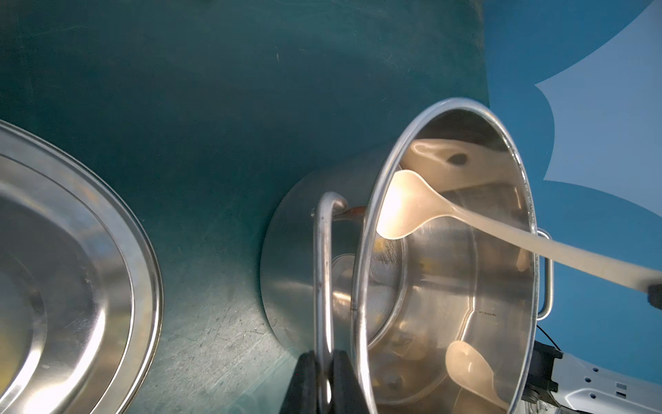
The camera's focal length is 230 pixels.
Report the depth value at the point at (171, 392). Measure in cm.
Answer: 20.4 centimetres
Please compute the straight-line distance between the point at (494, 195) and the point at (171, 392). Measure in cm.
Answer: 36.1 centimetres
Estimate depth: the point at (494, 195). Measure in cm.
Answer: 24.8 centimetres
